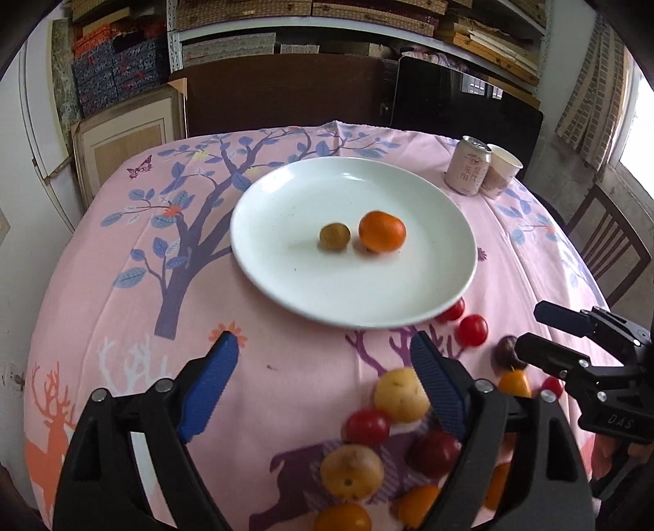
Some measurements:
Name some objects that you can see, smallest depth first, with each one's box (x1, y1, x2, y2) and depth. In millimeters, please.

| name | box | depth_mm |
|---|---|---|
| yellow potato | [320, 444, 384, 502] | 112 |
| red cherry tomato | [408, 430, 461, 479] | 118 |
| red cherry tomato | [344, 408, 390, 447] | 135 |
| yellow potato | [374, 367, 430, 423] | 145 |
| red cherry tomato | [455, 315, 488, 347] | 189 |
| red cherry tomato | [437, 298, 465, 323] | 202 |
| white plate | [231, 157, 477, 328] | 268 |
| white paper cup | [480, 144, 523, 199] | 309 |
| beverage can | [445, 136, 492, 196] | 328 |
| black monitor | [391, 57, 543, 179] | 808 |

